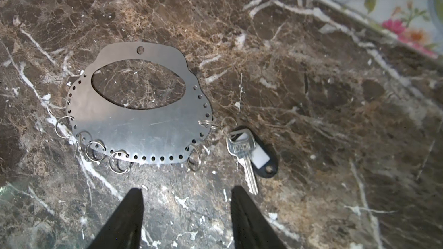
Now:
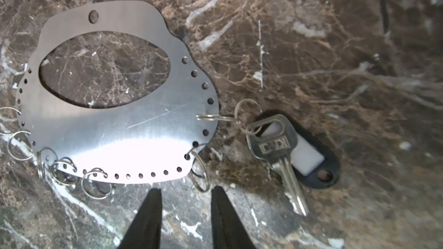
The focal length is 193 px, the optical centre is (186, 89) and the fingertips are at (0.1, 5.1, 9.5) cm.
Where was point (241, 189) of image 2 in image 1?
[219, 175]
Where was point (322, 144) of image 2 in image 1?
[269, 150]
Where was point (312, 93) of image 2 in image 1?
[267, 119]
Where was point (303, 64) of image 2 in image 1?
[263, 102]
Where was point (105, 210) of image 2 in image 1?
[119, 184]
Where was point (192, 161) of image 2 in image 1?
[190, 152]
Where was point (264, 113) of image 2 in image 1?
[238, 127]
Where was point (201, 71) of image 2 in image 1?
[204, 96]
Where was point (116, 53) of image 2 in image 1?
[151, 75]
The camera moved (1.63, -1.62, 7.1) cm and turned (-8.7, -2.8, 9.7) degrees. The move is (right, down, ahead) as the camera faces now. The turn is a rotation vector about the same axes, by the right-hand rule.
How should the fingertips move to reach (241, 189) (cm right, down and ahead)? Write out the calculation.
Match in image 1: (219, 175)
Lens distortion: small
With the camera's turn undone = (219, 175) rotated by (8.7, 2.8, -9.7) degrees = (238, 136)
Shift in y = 136 - 189 = -53 px
Pixels from centre = 136 - 89 = 47 px
Depth = (focal length × move down - pixels from centre × move ahead) / shift = (193 × (-1.62) - 47 × 7.1) / (-53) = (-312.66 - 333.7) / (-53) = -646.36 / (-53) = 12.2 cm
Right of the camera ≈ 3.5 cm
Down from the camera ≈ 5.9 cm
Offset = (right, down, depth) - fingertips = (3.5, 5.9, 12.2) - (0.1, 5.1, 9.5) = (3.4, 0.8, 2.7) cm
Between the fingers? no
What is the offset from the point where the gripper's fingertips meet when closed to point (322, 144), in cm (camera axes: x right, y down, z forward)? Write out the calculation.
Match in image 1: (269, 150)
Lens distortion: small
With the camera's turn undone = (269, 150) rotated by (8.7, 2.8, -9.7) degrees = (284, 105)
Shift in y = 105 - 144 = -39 px
Pixels from centre = 105 - 89 = 16 px
Depth = (focal length × move down - pixels from centre × move ahead) / shift = (193 × (-1.62) - 16 × 7.1) / (-39) = (-312.66 - 113.6) / (-39) = -426.26 / (-39) = 10.9 cm
Right of the camera ≈ 7.7 cm
Down from the camera ≈ 2.9 cm
Offset = (right, down, depth) - fingertips = (7.7, 2.9, 10.9) - (0.1, 5.1, 9.5) = (7.6, -2.2, 1.4) cm
Between the fingers? no
